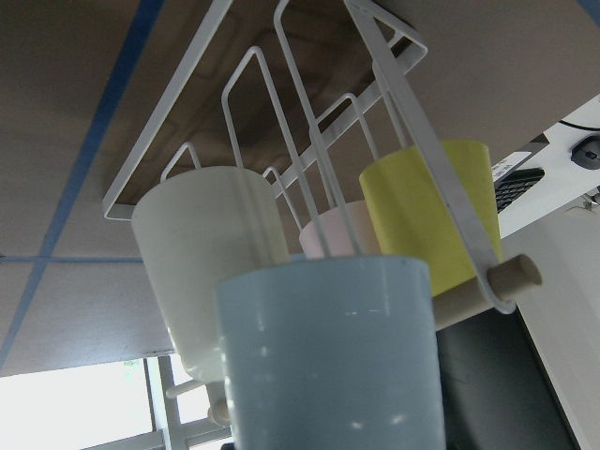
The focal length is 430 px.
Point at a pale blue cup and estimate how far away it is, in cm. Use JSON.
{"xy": [330, 347], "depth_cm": 11.8}
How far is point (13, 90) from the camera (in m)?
0.226
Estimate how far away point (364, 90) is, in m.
0.305
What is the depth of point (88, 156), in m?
0.286
